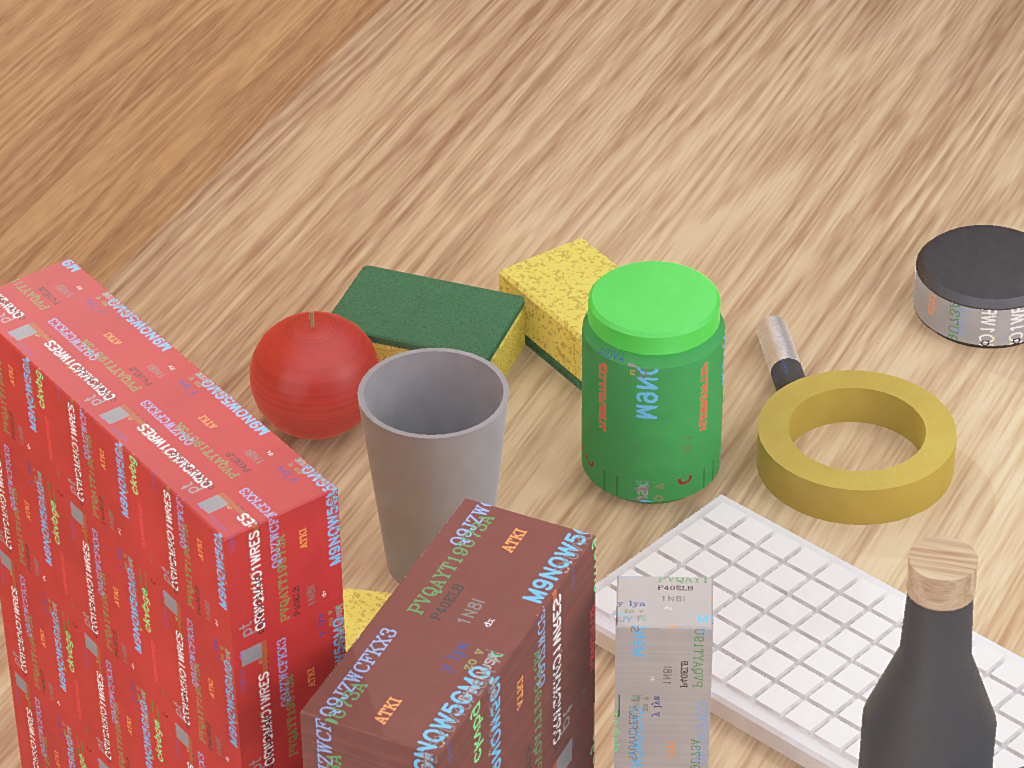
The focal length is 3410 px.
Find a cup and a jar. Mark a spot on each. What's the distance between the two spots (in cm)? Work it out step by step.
Cup: at (430, 443), depth ≈ 173.6 cm
Jar: at (652, 382), depth ≈ 181.4 cm
Offset in the image plane ≈ 12.0 cm
Depth offset = 181.4 − 173.6 = 7.8 cm
Distance = √(offset in the image plane² + depth offset²) = √(12.0² + 7.8²) = 14.3 cm
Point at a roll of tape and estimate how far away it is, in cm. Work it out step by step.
Pixel: (849, 487)
Edge pixels: (757, 439), (954, 455)
Size in the image = √((954 − 757)² + (455 − 439)²) = 198 px
Actual size ≈ 10.7 cm
Depth = focal length × actual size ÷ size in the image = 3410 × 10.7 ÷ 198 = 184.3 cm
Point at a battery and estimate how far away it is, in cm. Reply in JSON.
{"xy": [779, 351], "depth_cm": 195.4}
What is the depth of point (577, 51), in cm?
225.7
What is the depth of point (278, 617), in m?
1.43
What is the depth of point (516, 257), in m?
2.06
